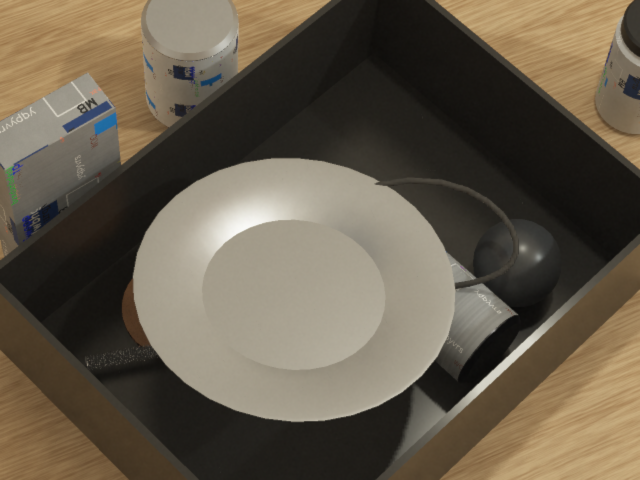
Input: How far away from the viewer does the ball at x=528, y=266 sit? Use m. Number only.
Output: 1.37
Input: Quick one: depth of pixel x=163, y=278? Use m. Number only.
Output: 1.31
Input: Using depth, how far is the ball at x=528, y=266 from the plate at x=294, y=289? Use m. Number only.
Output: 0.18
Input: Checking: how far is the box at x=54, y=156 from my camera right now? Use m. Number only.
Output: 1.29
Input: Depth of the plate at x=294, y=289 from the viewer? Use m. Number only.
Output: 1.32
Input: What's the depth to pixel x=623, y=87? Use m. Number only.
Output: 1.45
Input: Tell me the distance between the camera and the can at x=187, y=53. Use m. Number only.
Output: 1.39
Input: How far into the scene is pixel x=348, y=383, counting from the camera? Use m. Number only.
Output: 1.27
